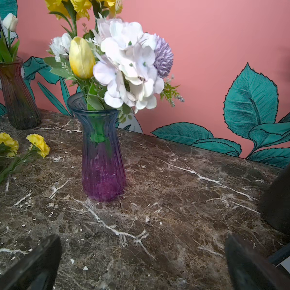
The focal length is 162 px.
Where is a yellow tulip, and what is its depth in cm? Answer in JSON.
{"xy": [82, 58], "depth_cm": 20.2}
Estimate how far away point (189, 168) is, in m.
0.503
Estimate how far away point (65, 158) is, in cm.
50.3
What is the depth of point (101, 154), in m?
0.321
